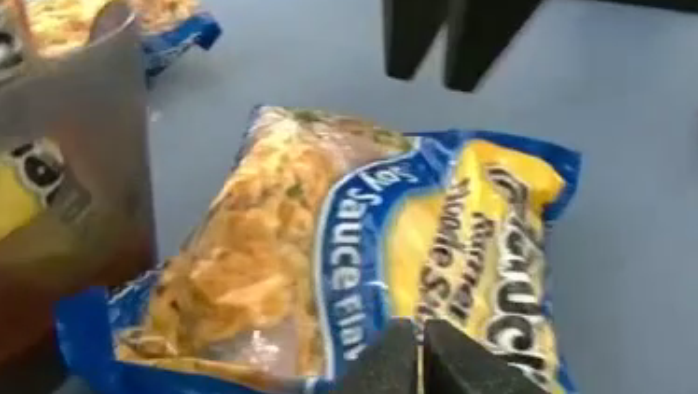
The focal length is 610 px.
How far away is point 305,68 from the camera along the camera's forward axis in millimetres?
306

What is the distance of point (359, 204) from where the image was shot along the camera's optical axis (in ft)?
0.523

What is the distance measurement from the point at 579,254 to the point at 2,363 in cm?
17.2

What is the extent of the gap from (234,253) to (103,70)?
0.165 feet

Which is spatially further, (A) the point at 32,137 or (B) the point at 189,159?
(B) the point at 189,159

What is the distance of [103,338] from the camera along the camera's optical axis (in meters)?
0.134

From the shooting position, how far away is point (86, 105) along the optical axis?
0.434 feet

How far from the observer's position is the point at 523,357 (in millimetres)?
134

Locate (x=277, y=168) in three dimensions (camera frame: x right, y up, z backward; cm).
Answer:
(-2.0, 0.7, -16.9)

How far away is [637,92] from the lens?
29.2cm

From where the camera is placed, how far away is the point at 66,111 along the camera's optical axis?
0.128 m

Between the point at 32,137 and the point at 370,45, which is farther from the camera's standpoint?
the point at 370,45

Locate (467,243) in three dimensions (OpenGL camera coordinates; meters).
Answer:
(0.031, -0.012, -0.156)

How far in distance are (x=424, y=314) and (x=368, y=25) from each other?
249 mm

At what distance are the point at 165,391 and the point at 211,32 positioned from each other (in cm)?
21.0

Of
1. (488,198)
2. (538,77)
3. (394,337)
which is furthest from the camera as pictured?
(538,77)

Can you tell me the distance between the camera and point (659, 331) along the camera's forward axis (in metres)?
0.171

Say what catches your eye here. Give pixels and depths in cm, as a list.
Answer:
- worktop (695,253): 19.9 cm
- blue-and-yellow soy sauce packet (342,271): 14.3 cm
